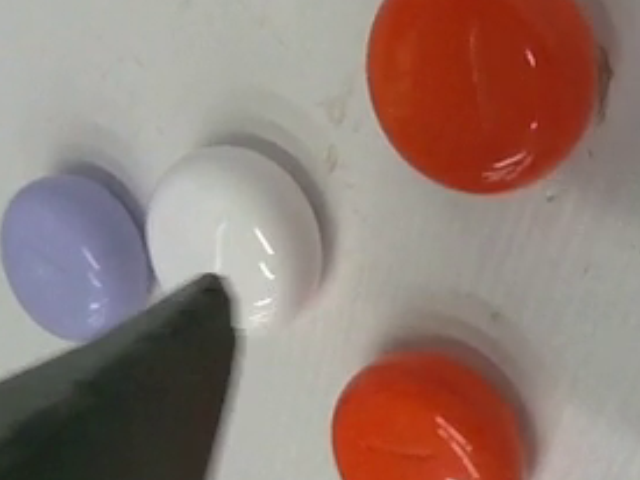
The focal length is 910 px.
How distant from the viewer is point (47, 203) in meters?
0.268

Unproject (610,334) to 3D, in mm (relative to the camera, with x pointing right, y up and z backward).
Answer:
(62, -20, -189)

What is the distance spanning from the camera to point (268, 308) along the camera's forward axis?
22.8 cm

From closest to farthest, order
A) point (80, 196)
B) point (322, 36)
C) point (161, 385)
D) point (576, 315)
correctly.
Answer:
point (161, 385) < point (576, 315) < point (322, 36) < point (80, 196)

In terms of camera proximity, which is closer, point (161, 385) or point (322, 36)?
point (161, 385)

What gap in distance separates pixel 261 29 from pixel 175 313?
114mm

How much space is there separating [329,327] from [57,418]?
0.148 meters

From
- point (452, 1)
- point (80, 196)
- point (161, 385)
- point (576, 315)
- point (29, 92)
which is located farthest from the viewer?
point (29, 92)

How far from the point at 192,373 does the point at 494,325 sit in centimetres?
9.3

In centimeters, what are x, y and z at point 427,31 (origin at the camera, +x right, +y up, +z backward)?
(2.0, 4.0, -17.1)

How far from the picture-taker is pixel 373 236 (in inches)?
8.71

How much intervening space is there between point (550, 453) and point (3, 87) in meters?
0.198

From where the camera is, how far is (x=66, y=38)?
0.271 m

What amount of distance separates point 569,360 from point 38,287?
0.507 feet

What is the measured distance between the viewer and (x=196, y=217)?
23.1cm

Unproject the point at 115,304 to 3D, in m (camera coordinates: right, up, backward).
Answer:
(-0.055, -0.017, -0.266)

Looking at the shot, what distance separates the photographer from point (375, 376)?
0.700 ft

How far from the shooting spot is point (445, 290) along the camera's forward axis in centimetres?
21.3

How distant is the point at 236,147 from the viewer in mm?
241

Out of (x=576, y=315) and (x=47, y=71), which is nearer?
(x=576, y=315)

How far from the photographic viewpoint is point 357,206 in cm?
22.2

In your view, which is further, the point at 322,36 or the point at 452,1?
the point at 322,36

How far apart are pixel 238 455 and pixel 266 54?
4.72 inches
